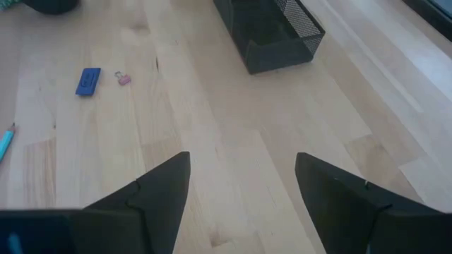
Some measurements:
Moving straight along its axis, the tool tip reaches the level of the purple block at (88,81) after 21.3 cm.
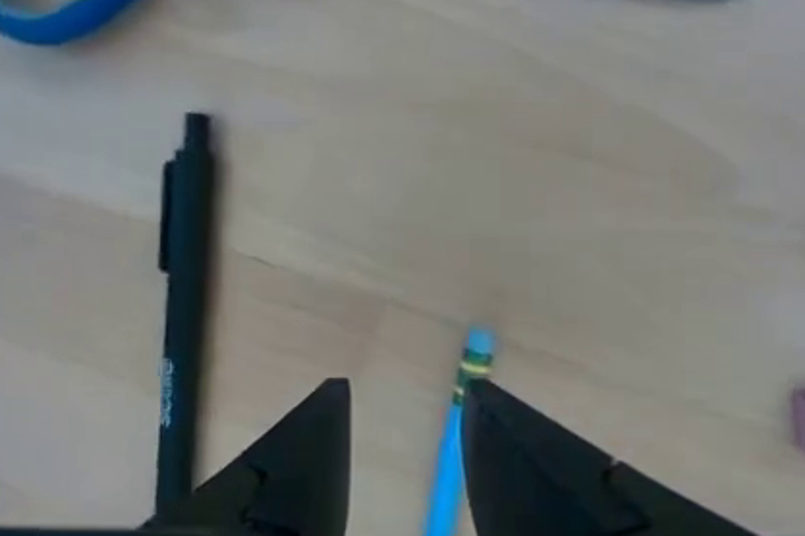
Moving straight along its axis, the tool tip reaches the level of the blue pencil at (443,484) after 4.3 cm.
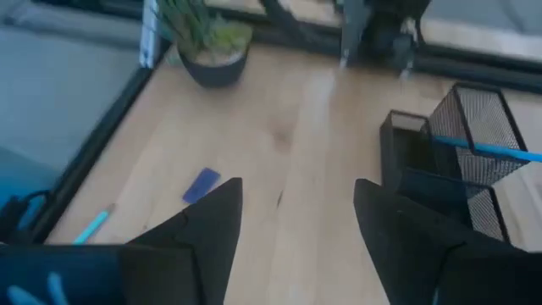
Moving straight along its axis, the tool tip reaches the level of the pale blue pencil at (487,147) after 17.2 cm.
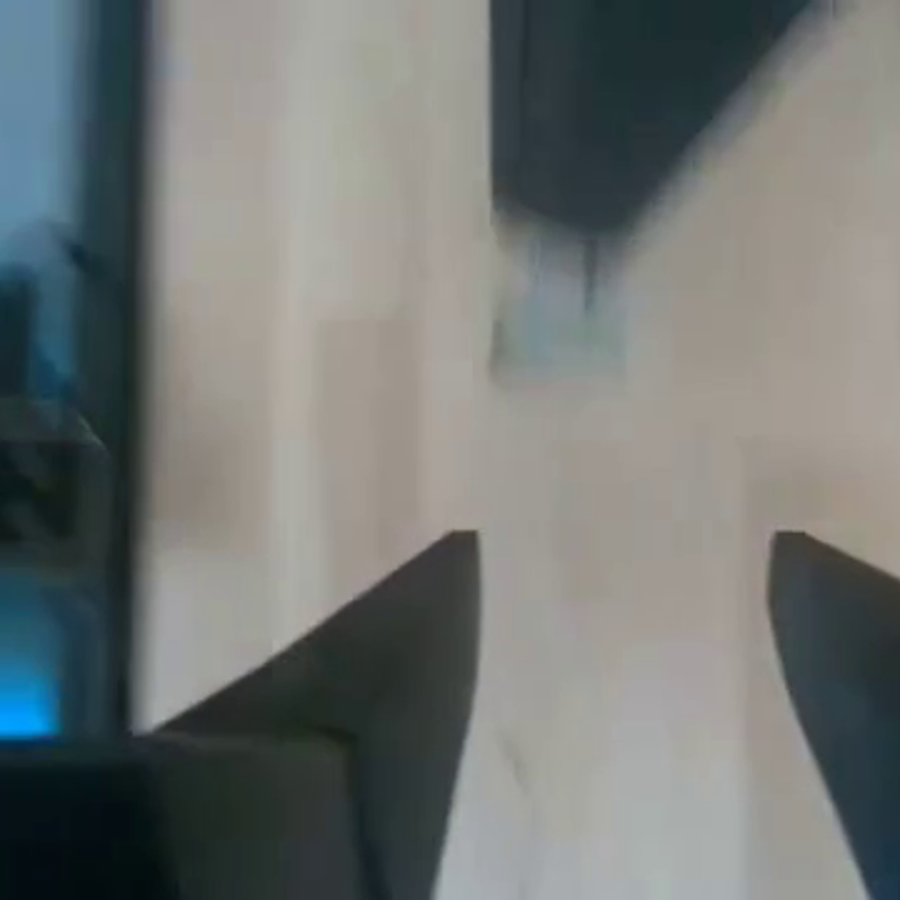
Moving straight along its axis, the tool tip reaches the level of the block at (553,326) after 13.9 cm.
